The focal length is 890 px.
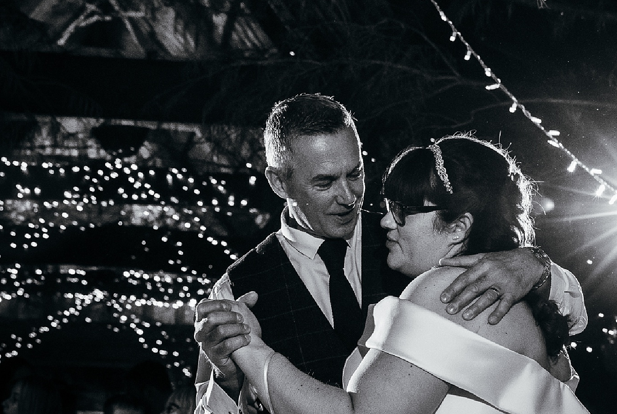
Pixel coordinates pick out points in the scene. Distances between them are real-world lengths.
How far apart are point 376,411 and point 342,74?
3.01 metres

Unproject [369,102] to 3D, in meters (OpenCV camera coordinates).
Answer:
(0.28, -0.48, 4.08)

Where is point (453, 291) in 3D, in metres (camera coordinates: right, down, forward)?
(0.24, 0.14, 1.44)

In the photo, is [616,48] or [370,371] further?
[616,48]

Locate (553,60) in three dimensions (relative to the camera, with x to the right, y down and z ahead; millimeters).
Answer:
(1100, -657, 3977)

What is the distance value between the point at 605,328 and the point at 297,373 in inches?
123

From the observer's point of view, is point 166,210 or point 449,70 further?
point 166,210

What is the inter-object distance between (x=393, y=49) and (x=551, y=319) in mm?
2714

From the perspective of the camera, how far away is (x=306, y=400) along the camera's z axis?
132 centimetres

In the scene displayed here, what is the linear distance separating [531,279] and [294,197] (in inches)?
30.0

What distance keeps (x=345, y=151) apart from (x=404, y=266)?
1.56 ft

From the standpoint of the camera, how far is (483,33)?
414 centimetres

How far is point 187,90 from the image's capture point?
4.22m

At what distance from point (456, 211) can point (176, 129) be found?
333cm

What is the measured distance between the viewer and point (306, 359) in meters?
1.98

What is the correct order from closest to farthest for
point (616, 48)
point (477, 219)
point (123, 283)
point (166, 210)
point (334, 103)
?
1. point (477, 219)
2. point (334, 103)
3. point (616, 48)
4. point (166, 210)
5. point (123, 283)

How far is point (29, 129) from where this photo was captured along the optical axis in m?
4.55

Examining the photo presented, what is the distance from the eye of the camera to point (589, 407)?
453 cm

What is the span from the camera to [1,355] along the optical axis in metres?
11.5

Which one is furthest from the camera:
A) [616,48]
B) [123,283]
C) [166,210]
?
[123,283]

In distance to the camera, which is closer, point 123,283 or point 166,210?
point 166,210

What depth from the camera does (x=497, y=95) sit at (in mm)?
4112

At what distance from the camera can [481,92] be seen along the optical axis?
4.19m
